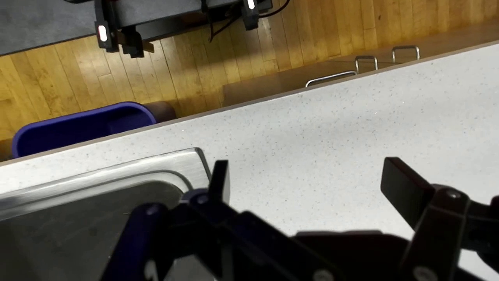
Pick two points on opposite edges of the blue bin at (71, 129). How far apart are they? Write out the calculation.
True span ~ 36.8 cm
Edges: (12, 143), (148, 110)
Span in pixels = sqrt((148 - 12)**2 + (143 - 110)**2) = 140 px
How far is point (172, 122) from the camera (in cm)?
42.6
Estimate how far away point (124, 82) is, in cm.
122.9
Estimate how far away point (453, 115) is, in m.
0.471
